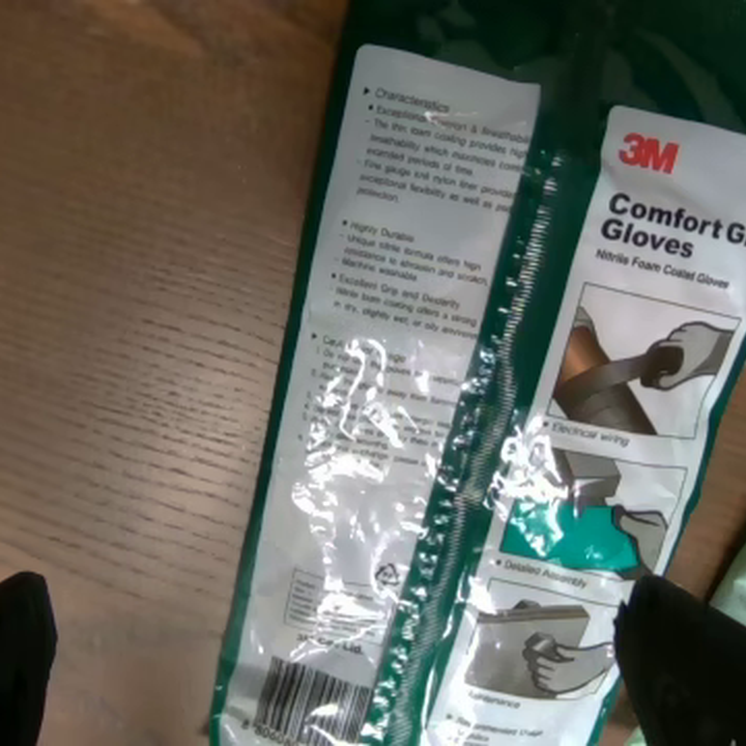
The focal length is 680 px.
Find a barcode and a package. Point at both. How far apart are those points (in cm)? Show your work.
Barcode: at (313, 705), depth ≈ 22.8 cm
Package: at (581, 148), depth ≈ 17.8 cm
Gap in the image plane ≈ 18.7 cm
Depth gap = 22.8 − 17.8 = 5.0 cm
Total distance = √(gap in the image plane² + depth gap²) = √(18.7² + 5.0²) = 19.4 cm
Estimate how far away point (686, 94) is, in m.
0.18
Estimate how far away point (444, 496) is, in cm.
20.3
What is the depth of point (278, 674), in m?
0.23
